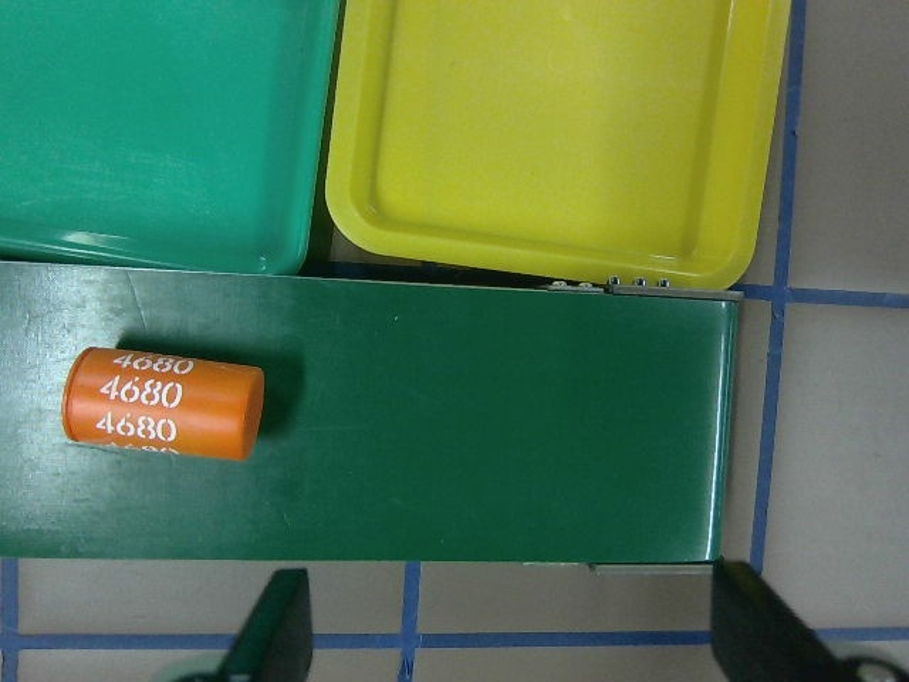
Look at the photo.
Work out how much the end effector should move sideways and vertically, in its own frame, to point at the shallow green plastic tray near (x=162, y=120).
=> Left by 187mm; up by 162mm.
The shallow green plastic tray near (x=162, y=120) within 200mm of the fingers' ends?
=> No.
